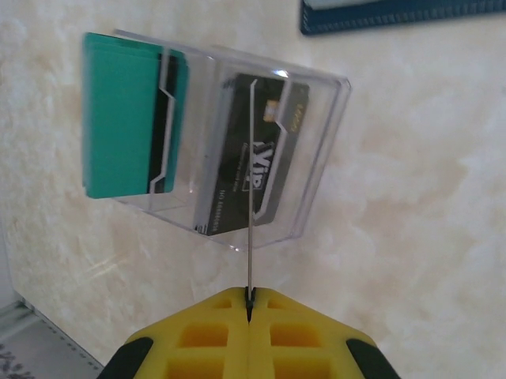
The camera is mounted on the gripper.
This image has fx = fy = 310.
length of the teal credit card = 0.092 m.
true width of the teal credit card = 0.057 m.
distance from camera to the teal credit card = 0.173 m.
